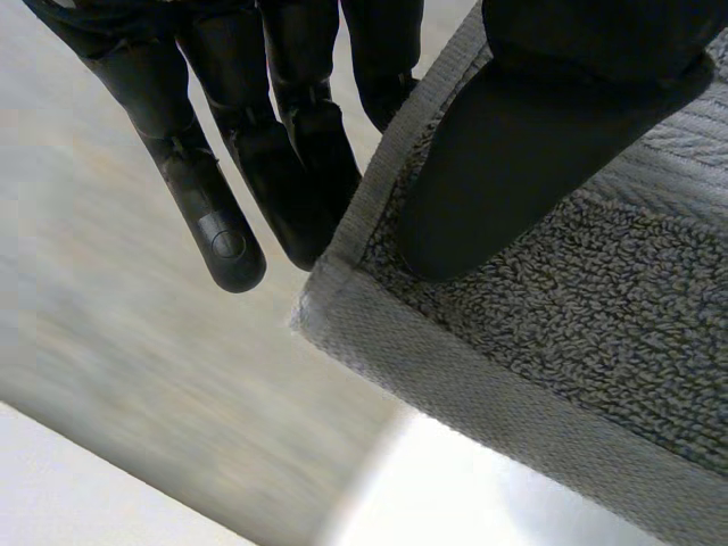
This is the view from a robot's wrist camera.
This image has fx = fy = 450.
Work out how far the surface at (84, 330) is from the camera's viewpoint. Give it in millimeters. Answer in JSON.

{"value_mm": 480}

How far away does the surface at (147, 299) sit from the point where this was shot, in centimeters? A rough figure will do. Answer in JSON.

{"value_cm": 49}

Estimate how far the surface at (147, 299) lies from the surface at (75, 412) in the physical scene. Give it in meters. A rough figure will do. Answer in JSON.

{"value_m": 0.14}

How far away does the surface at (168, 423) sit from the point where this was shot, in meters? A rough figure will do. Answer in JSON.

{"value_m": 0.50}

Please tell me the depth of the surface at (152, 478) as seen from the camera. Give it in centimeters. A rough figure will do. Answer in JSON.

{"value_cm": 49}

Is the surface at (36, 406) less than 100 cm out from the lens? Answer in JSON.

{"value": true}

